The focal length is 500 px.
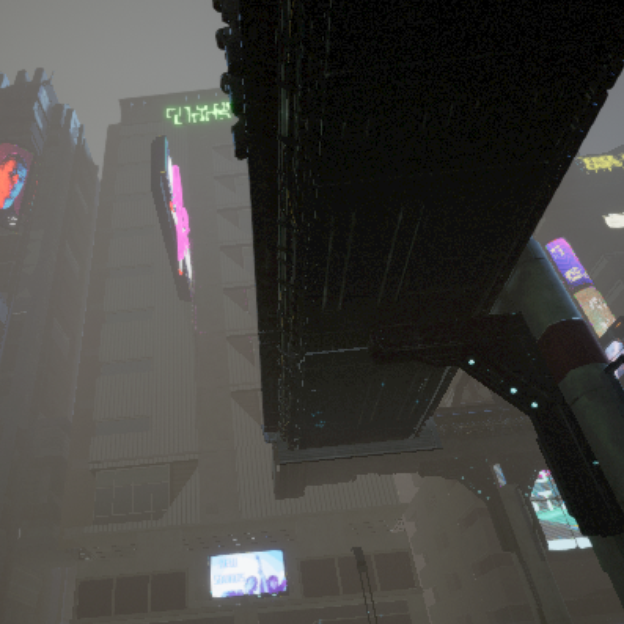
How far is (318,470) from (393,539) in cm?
1286

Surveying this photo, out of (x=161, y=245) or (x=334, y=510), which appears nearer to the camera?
(x=334, y=510)

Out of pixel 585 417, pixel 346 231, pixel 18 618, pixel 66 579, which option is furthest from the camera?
pixel 66 579

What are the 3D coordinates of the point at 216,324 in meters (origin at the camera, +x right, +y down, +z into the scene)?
(-9.28, 1.31, 47.26)

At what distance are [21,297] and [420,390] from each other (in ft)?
154

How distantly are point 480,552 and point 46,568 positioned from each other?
118ft

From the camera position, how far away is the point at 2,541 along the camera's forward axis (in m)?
34.9

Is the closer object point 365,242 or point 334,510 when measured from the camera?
point 365,242

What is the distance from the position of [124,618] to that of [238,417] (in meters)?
17.1

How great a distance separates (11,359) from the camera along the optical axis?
43536 mm

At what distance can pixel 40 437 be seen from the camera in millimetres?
41901

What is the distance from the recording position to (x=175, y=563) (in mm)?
33447

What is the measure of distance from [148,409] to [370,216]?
120ft

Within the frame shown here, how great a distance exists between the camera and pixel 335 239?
9778mm

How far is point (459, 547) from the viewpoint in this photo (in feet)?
120

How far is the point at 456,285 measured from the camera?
11471 mm

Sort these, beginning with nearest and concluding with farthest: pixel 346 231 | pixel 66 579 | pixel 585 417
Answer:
pixel 346 231, pixel 585 417, pixel 66 579

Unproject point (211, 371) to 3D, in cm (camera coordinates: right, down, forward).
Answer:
(-911, 544, 4392)

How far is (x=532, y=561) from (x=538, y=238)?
36.7 m

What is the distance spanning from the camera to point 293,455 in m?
17.1

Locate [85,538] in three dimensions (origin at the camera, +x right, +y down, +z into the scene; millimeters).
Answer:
(-16858, 16923, 34019)

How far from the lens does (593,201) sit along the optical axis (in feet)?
176

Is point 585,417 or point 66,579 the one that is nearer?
point 585,417
